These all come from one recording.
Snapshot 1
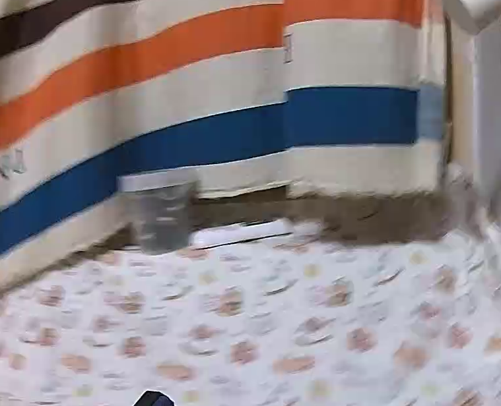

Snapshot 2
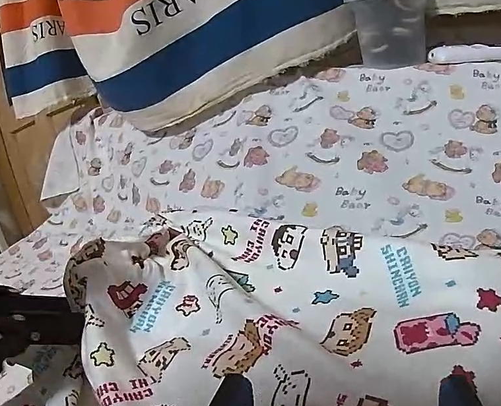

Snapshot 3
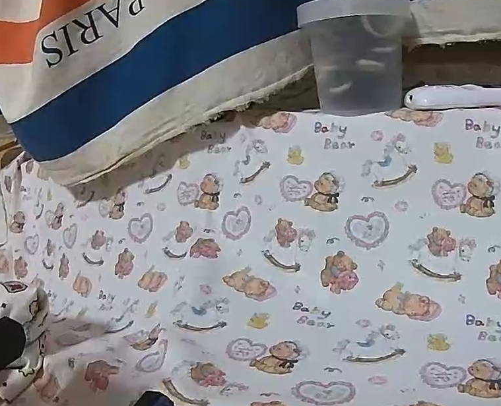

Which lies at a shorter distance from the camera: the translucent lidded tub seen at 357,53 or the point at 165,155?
The translucent lidded tub seen at 357,53
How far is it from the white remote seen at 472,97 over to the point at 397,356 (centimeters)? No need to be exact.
24 cm
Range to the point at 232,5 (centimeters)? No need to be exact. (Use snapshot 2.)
47 cm
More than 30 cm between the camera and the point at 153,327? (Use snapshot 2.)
No
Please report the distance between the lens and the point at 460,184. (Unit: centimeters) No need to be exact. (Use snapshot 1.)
50 cm
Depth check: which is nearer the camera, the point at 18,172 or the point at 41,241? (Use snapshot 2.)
The point at 41,241
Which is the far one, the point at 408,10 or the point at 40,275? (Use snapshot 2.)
The point at 40,275
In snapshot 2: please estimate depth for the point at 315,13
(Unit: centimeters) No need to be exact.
45 cm
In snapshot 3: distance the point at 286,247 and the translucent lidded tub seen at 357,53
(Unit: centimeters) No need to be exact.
18 cm
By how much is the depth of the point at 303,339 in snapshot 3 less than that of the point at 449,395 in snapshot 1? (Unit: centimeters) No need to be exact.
9 cm
